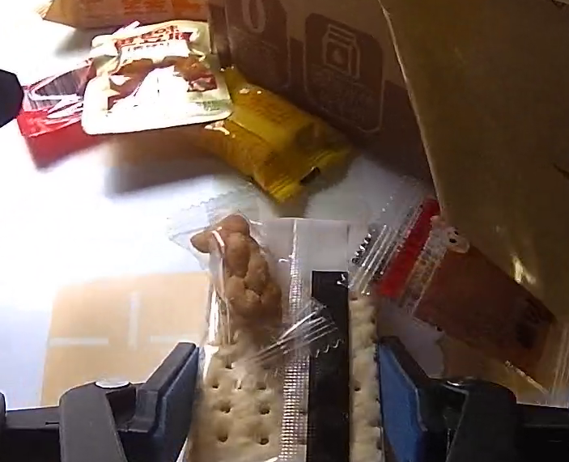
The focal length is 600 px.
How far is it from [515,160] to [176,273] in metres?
0.12

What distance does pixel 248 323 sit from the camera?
0.454 feet

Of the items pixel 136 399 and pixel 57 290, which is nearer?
pixel 136 399

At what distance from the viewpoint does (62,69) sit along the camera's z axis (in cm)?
27.9

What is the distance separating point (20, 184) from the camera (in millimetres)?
231

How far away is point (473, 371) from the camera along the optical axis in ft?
0.55

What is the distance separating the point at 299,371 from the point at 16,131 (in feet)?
0.64

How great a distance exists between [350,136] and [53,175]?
0.395 ft

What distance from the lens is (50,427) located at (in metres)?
0.09

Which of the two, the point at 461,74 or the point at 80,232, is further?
the point at 80,232

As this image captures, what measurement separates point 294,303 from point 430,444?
0.06 meters

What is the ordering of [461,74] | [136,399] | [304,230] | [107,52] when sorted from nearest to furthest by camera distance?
[136,399]
[461,74]
[304,230]
[107,52]

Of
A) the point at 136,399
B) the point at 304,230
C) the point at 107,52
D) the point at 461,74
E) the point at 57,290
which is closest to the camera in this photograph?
the point at 136,399

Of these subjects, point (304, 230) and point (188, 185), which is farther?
point (188, 185)

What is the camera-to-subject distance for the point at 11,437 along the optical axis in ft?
0.28

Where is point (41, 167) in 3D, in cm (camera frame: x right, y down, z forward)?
(-10.1, -2.6, 23.8)

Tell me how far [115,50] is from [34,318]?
130mm

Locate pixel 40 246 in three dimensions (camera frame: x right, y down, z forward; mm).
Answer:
(-89, 6, 209)

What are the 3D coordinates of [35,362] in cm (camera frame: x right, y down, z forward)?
(-7.8, 4.2, 17.7)

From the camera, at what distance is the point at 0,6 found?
1.141ft

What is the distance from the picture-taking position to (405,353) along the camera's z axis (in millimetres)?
120

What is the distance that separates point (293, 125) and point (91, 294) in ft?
0.32

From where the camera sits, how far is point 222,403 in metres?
0.12
